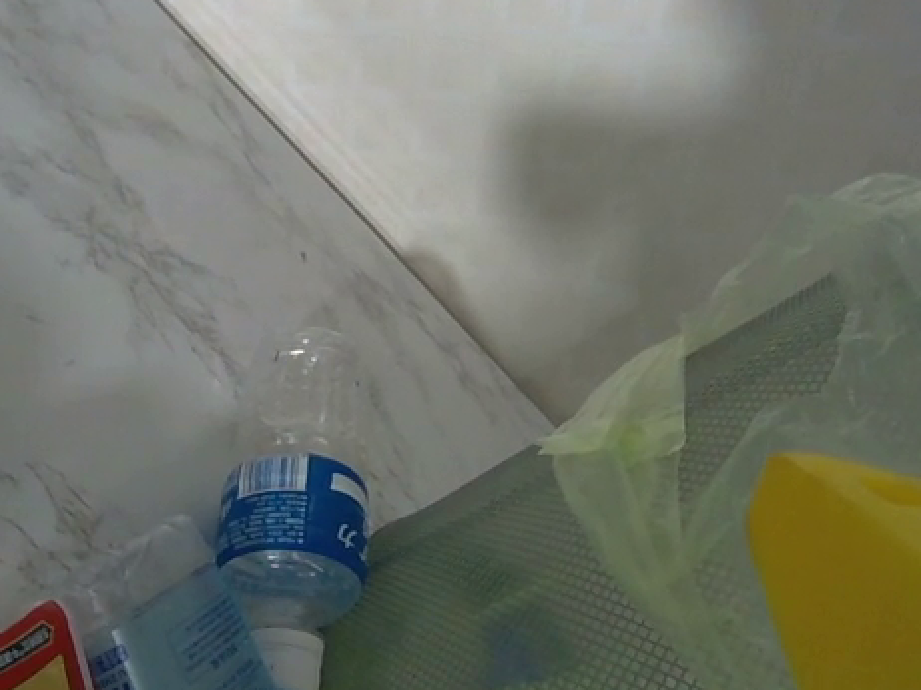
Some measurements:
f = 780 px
Input: Does the blue-labelled bottle at [296, 499] lie to the left of the gripper? Answer yes or no.
Output: Yes.
Input: hey, in this photo is the blue-labelled bottle at [296, 499] on the left or right side of the red packet at [20, 679]?
Output: Right.
Input: In this wrist-camera image, is the blue-labelled bottle at [296, 499] closer to the camera than the red packet at [20, 679] or farther from it?
Output: Farther.
Input: In the image, should the red packet at [20, 679] move up or down to reach the blue-labelled bottle at [296, 499]?
Output: Up.
